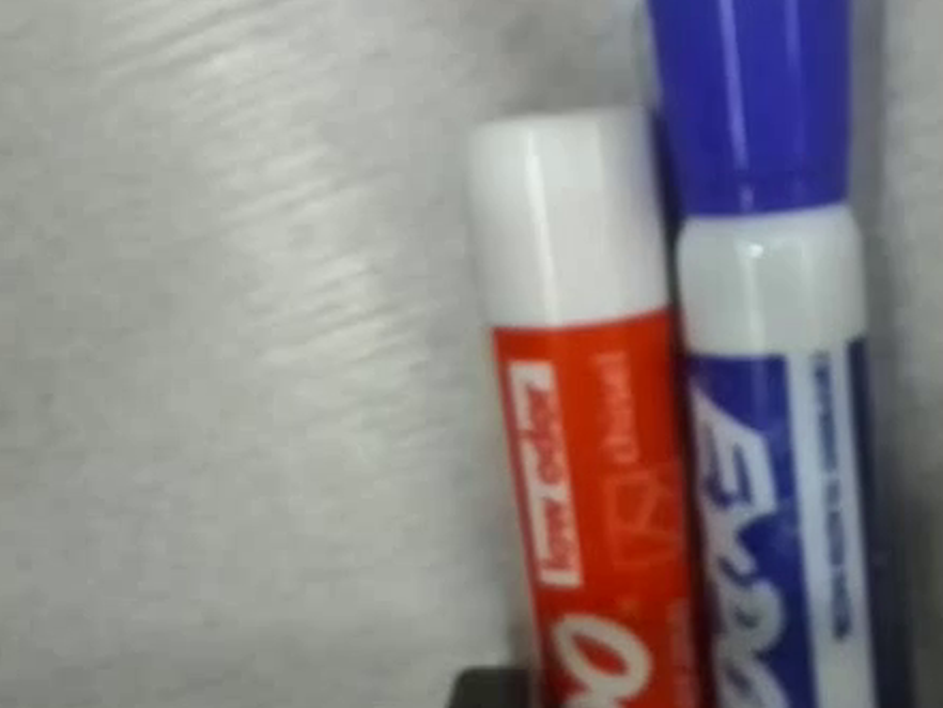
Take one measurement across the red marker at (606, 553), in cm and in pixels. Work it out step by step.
True span ~ 1.6 cm
Opposite edges: (522, 563), (692, 544)
Apparent span = sqrt((692 - 522)**2 + (563 - 544)**2) = 171 px
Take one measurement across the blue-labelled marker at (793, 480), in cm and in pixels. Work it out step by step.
True span ~ 1.7 cm
Opposite edges: (694, 488), (873, 474)
Apparent span = sqrt((873 - 694)**2 + (488 - 474)**2) = 180 px
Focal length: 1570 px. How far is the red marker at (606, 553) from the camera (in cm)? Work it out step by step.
Distance from the camera = focal length * true span / apparent span = 1570 * 1.6 / 171 = 14.7 cm
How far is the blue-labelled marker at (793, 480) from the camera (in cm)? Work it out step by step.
Distance from the camera = focal length * true span / apparent span = 1570 * 1.7 / 180 = 14.8 cm
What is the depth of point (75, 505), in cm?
17.3
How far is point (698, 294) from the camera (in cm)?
14.1
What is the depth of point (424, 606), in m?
0.17
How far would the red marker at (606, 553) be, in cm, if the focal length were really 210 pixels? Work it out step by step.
Distance from the camera = focal length * true span / apparent span = 210 * 1.6 / 171 = 2.0 cm
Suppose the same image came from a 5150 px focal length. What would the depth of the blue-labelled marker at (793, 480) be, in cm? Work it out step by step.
Distance from the camera = focal length * true span / apparent span = 5150 * 1.7 / 180 = 48.6 cm
